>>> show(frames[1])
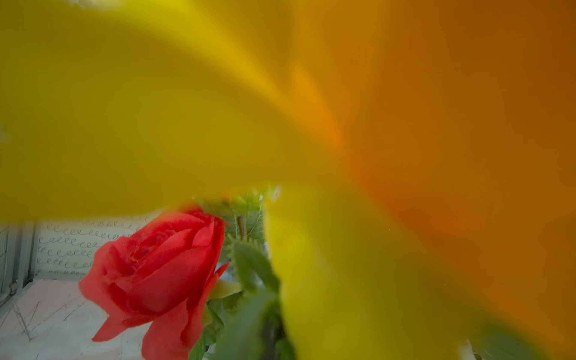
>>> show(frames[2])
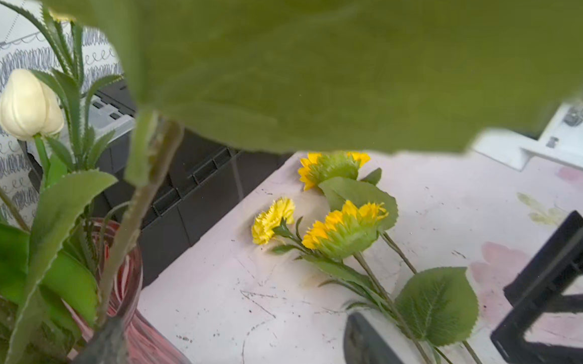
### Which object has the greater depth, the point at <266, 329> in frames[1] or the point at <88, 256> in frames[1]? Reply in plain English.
The point at <88, 256> in frames[1] is farther.

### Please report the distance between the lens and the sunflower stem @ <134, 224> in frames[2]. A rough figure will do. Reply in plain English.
Roughly 0.08 m.

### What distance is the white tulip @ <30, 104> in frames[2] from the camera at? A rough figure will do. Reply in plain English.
Somewhere near 0.18 m.

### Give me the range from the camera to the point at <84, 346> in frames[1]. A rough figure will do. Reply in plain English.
Maybe 0.37 m.

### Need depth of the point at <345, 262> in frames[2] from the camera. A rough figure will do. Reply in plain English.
Roughly 0.44 m.

